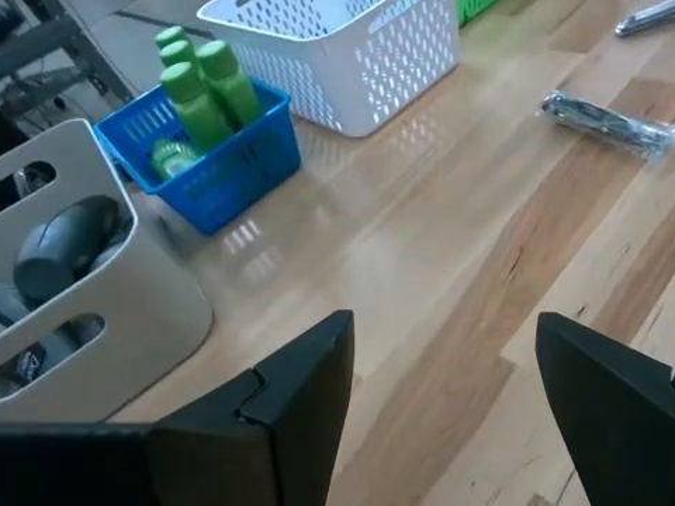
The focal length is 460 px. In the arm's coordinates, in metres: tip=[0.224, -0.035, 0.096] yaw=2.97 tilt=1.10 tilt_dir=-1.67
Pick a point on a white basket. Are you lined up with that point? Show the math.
White basket: pixel (356, 55)
Spot straight below the gripper: (462, 470)
Offset right in the image ≈ -0.045 m
Offset up in the image ≈ 0.242 m
Image right, in the arm's axes = (cos(yaw), sin(yaw)) = (cos(2.97), sin(2.97)) = (-0.985, 0.171)
Image up, in the arm's axes = (-sin(yaw), cos(yaw)) = (-0.171, -0.985)
Move = offset right × image right + offset up × image up = -0.045 × (-0.985, 0.171) + 0.242 × (-0.171, -0.985) = (0.003, -0.246) m
Goal = tip + move = (0.224, -0.035) + (0.003, -0.246) = (0.227, -0.281) m
Length of the move = √(0.003² + (-0.246)²) = 0.246 m
Lined up (within 0.02 m)? 0.246 ≥ 0.02, so no
